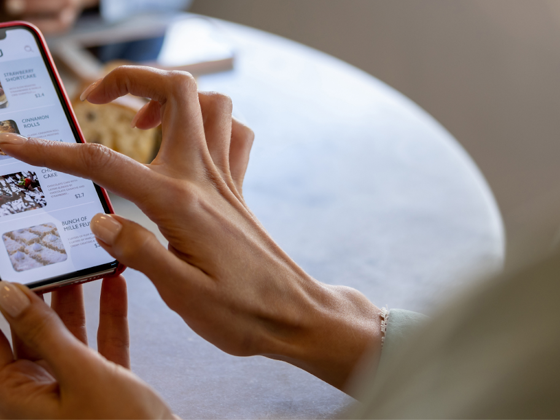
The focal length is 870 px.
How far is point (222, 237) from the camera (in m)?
0.379
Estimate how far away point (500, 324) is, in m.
0.268
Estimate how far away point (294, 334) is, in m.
0.401
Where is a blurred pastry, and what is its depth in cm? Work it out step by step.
Position in the image: (118, 128)
Opposite edges: (72, 103), (156, 148)
Size in pixels = sqrt((156 - 72)^2 + (148 - 103)^2) = 95 px
Actual size ≈ 6.5 cm
Depth = focal length * actual size / size in pixels = 870 * 6.5 / 95 = 59.5 cm
